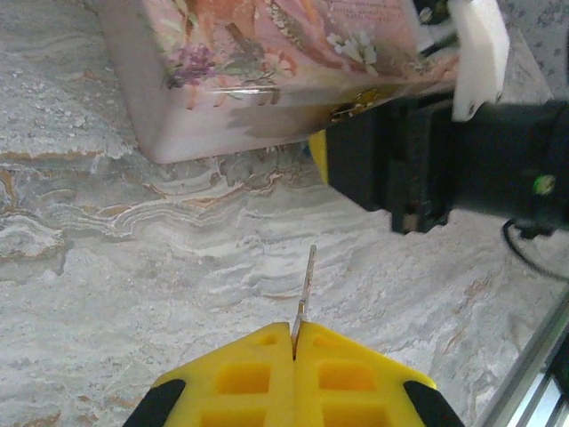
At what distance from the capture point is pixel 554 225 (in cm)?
14.8

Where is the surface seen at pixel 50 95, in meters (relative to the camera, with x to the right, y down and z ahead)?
(-0.136, -0.067, 0.197)

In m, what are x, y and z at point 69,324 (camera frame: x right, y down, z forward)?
(-0.111, 0.056, 0.174)

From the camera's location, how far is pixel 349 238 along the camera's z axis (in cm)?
27.8

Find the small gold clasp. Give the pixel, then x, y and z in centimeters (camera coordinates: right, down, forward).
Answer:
[354, 105], at (4.1, -6.8, 21.9)

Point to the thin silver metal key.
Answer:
(307, 283)

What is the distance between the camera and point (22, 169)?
0.594ft

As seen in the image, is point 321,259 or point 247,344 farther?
point 321,259

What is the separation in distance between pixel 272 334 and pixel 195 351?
13.7cm

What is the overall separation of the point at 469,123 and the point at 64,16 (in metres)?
0.24

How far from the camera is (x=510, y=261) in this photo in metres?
0.38

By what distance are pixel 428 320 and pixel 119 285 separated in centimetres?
24.3

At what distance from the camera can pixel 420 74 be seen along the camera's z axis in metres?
0.22

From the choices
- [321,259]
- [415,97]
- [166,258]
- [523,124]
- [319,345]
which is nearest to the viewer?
[319,345]

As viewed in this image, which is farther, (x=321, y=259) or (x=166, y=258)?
(x=321, y=259)

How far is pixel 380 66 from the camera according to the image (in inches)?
8.17

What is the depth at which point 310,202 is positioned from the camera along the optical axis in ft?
0.88

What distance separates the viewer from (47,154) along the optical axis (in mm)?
188

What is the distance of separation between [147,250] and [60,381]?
75 mm
